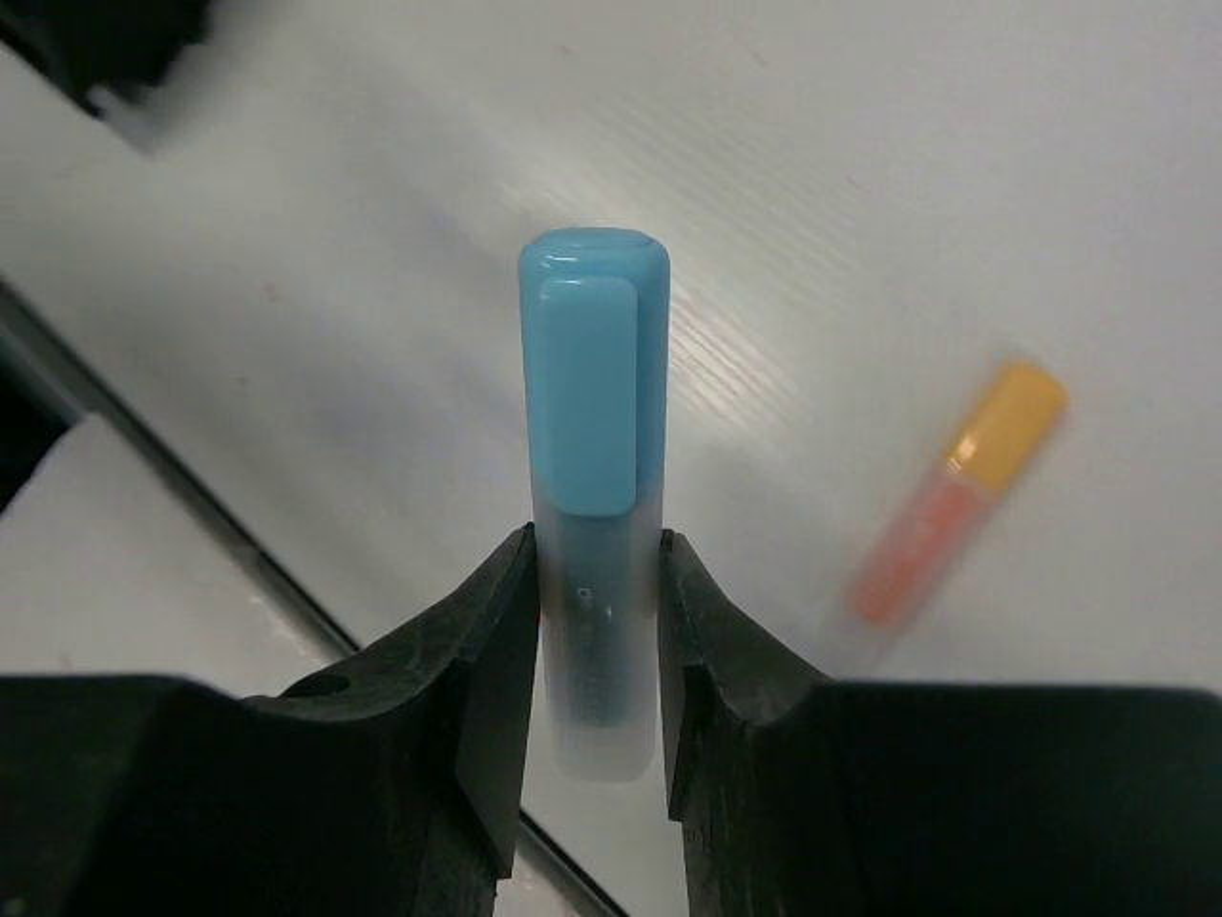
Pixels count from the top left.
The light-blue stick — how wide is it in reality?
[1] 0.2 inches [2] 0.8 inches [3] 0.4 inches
[2] 0.8 inches

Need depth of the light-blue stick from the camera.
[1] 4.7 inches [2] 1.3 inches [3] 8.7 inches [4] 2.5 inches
[1] 4.7 inches

